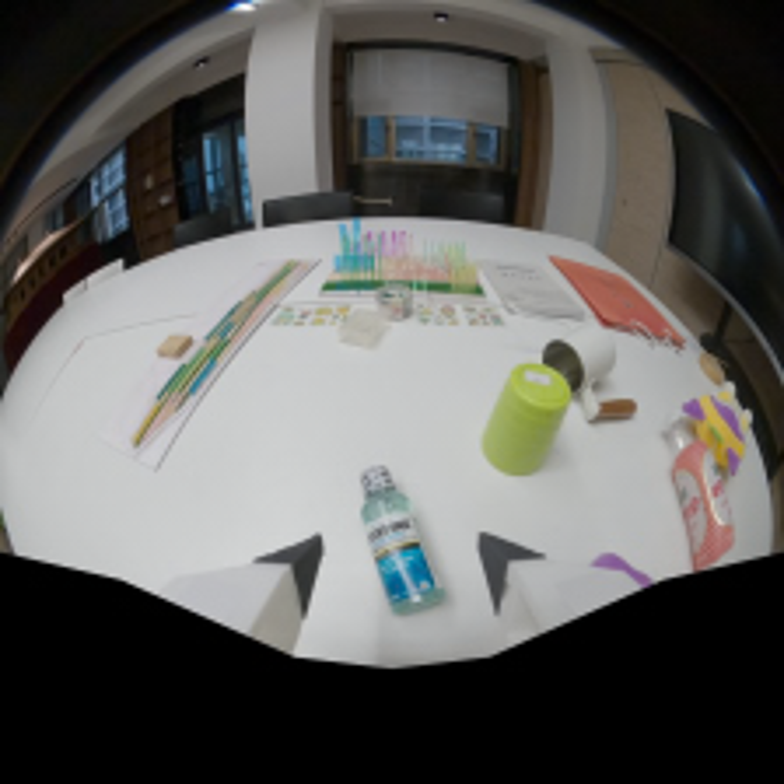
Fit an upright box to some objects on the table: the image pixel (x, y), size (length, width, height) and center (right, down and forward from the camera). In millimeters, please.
green cylindrical container: [533, 404], [59, 55, 91], [114, 31, 256] mm

